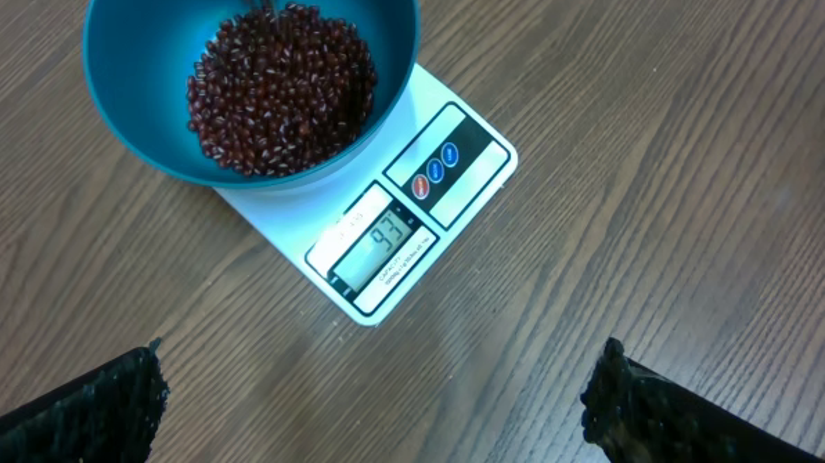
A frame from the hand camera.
Straight-line range from the fingertips to the blue bowl at pixel (158, 8): 10.1 in.
Compared with the jaws, the white scale at pixel (361, 223) is off to the left.
Along where the gripper points, the separation between its tips and the white scale at pixel (361, 223) is 7.1 in.
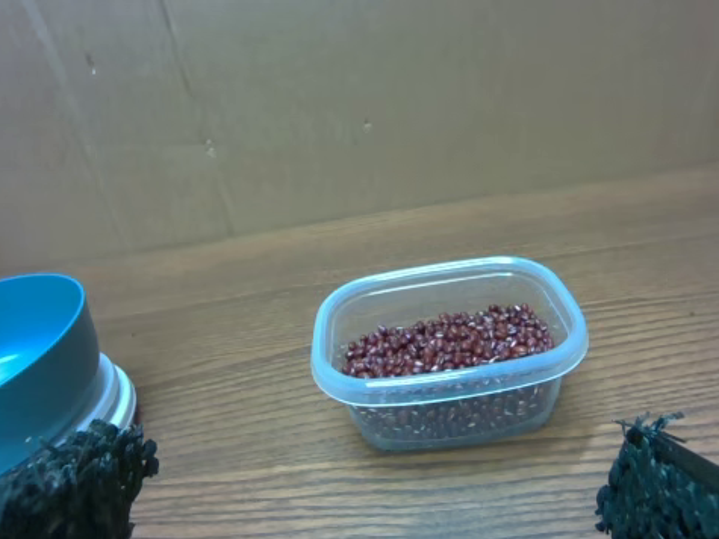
Straight-line range from the fingertips to the deep blue bowl at pixel (0, 353): 15.9 in.
